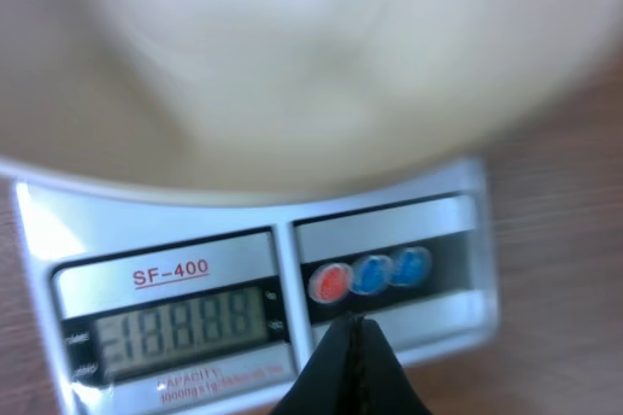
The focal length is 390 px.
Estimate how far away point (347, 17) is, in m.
0.12
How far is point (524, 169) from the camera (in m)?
0.18
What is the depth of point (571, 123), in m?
0.18
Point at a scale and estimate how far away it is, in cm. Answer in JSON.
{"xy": [456, 181], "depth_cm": 14.6}
